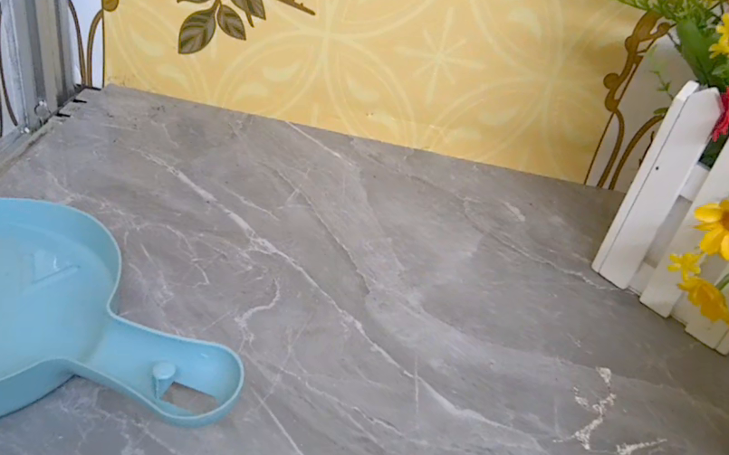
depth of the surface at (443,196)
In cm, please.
45.4 centimetres
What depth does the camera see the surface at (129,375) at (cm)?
23.5 centimetres
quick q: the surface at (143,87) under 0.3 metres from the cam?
No
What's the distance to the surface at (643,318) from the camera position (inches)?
14.9 inches
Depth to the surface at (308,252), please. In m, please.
0.366 metres
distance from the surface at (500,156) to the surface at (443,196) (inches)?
4.4 inches
